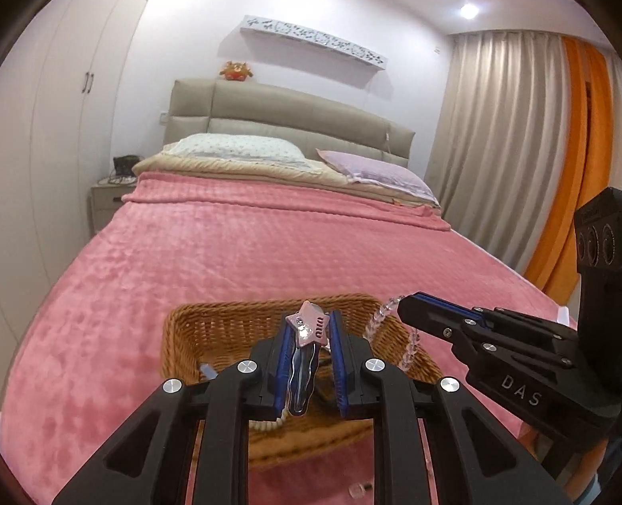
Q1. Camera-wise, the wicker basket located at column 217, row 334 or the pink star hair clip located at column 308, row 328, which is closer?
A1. pink star hair clip

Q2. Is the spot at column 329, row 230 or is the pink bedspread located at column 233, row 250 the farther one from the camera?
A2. spot at column 329, row 230

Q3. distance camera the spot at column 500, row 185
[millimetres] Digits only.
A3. 1441

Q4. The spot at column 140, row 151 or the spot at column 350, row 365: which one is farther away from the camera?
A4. spot at column 140, row 151

